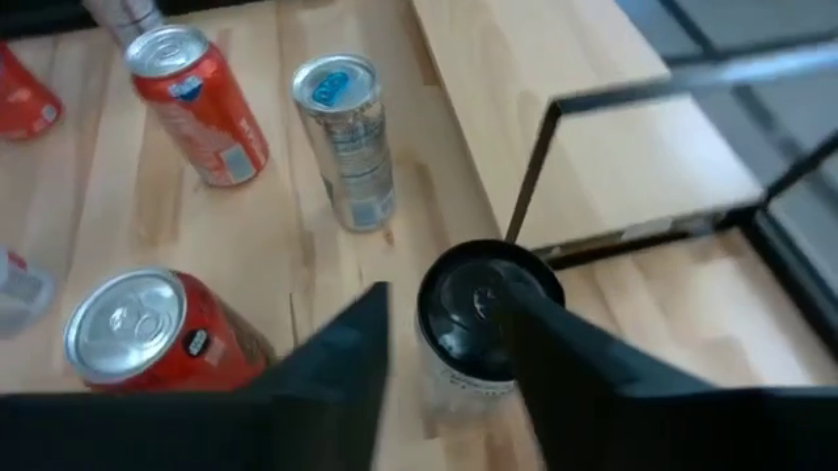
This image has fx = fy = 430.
Turned upside down by a half turn, would the image show the red cola can seen at (159, 338) in its right half?
=> Yes
Which of the red cola can seen at (159, 338) or the orange can seen at (185, 80) sits with a smaller gap to the image's lower border?
=> The red cola can
If the robot was trying to centre the red cola can seen at (159, 338), did its aim overshoot to the right?
=> Yes
